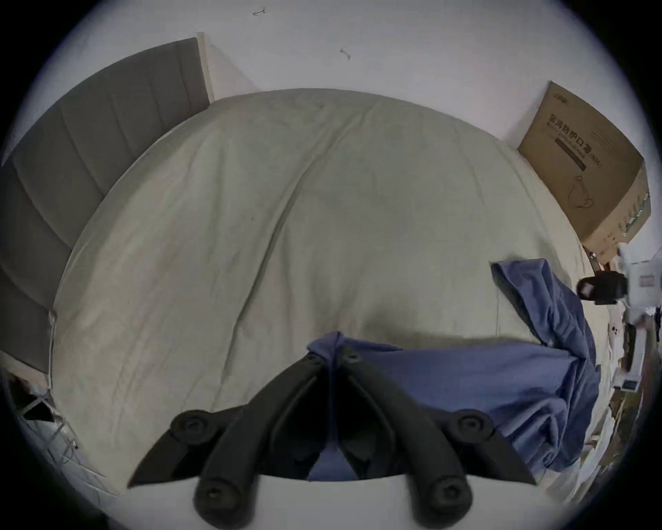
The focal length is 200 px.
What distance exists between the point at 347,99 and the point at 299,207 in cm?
53.2

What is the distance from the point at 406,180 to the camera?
0.835 feet

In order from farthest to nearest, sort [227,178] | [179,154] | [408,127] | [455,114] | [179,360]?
[455,114], [408,127], [179,154], [227,178], [179,360]

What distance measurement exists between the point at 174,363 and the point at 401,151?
1.421 ft

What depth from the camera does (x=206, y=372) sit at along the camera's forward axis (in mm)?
125

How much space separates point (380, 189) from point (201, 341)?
0.855 feet

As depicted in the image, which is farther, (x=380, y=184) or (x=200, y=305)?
(x=380, y=184)

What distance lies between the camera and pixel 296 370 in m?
0.082

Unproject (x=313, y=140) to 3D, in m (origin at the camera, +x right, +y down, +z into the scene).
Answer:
(-0.031, -0.222, 0.301)

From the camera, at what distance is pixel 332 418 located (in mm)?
87

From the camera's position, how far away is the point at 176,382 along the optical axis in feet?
0.379

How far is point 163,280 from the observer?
160mm

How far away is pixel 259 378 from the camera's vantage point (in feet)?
0.422

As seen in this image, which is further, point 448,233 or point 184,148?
point 184,148

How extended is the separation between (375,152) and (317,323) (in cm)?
28.5

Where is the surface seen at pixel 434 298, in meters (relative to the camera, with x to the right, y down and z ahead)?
(0.098, 0.031, 0.168)

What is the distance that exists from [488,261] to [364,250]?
16.3 cm

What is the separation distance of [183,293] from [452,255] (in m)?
0.287

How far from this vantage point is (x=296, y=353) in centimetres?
14.0

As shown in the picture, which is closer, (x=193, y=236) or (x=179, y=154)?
(x=193, y=236)

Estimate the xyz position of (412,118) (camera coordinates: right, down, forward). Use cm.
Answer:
(23.5, -42.8, 43.1)

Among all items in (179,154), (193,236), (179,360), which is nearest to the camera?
(179,360)

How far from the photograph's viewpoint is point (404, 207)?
22.4cm
